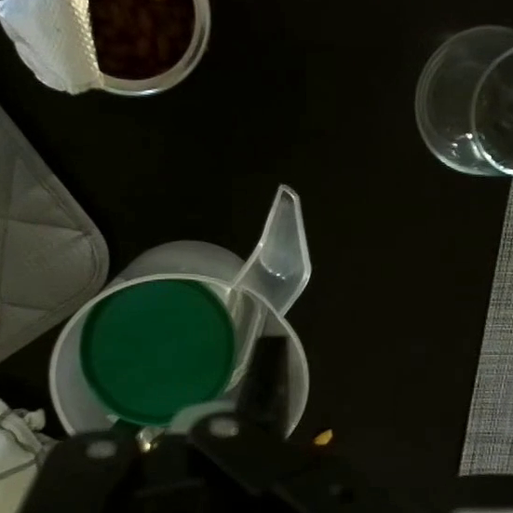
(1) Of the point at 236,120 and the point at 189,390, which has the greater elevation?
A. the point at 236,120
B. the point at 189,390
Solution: B
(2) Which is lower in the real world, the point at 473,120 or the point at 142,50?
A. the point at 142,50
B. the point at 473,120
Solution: B
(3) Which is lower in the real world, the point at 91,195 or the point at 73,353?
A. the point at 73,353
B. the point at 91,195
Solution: B
